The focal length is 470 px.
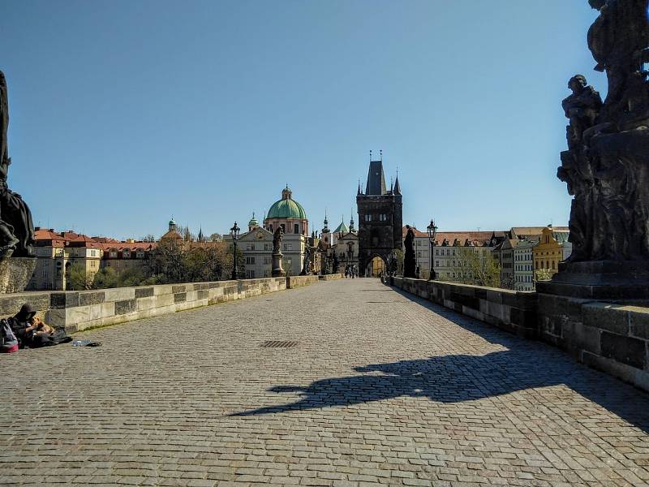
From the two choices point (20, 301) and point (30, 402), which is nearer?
point (30, 402)

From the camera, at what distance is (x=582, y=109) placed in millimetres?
7105

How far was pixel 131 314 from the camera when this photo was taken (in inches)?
422

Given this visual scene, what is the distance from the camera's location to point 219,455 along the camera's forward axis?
3016 mm

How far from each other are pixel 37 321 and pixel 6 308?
0.48 metres

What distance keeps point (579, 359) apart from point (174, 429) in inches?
192

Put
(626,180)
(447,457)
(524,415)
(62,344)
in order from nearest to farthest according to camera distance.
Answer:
(447,457) < (524,415) < (626,180) < (62,344)

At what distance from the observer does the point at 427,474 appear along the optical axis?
2773 millimetres

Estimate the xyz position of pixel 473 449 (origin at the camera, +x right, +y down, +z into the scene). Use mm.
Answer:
(991, 1369, 3131)

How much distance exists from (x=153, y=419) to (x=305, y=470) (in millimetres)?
1511

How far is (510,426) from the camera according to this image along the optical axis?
357 centimetres

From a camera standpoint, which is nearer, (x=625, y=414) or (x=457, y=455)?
(x=457, y=455)

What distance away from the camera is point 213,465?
288 centimetres

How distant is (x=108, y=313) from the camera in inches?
383

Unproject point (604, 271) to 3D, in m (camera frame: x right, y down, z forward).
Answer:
(3.69, 0.37, 6.20)

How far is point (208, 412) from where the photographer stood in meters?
3.86

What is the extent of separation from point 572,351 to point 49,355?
7.01 meters

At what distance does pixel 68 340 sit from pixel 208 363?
2.92 m

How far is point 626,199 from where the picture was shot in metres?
6.19

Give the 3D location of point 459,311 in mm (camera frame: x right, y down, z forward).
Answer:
(3719, 1865, 12945)

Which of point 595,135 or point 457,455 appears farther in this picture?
point 595,135

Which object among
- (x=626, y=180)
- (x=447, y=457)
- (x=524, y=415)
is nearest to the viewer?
(x=447, y=457)

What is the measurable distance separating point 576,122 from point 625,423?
16.4 ft
